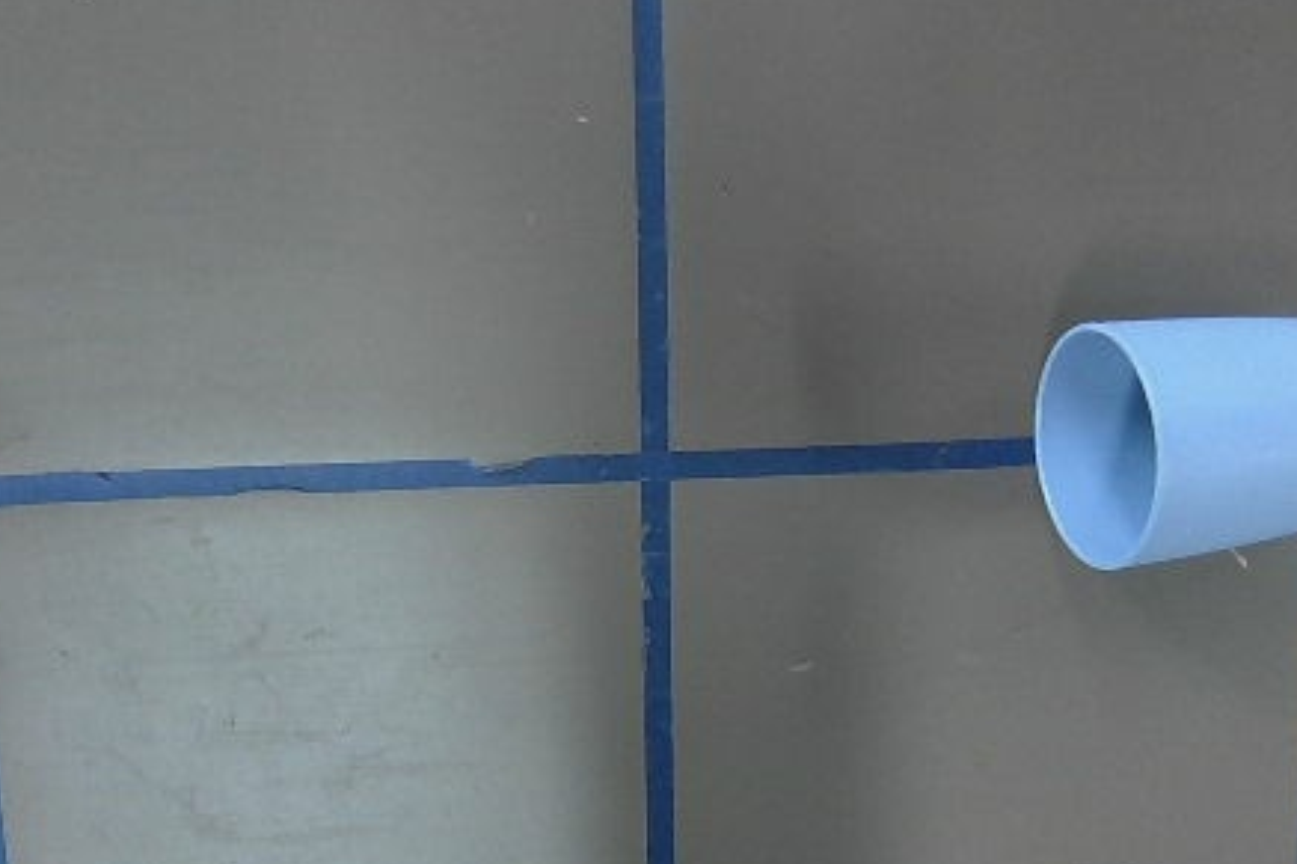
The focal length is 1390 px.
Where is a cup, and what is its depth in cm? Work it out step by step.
Position in the image: (1248, 437)
Edge pixels: (1237, 318), (1249, 543)
Size in pixels = √((1249 − 1237)² + (543 − 318)²) = 225 px
Real size ≈ 7.1 cm
Distance = focal length × real size ÷ size in pixels = 1390 × 7.1 ÷ 225 = 43.9 cm
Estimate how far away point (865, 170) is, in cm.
46.2
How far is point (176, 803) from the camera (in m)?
0.494
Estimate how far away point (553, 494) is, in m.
0.478
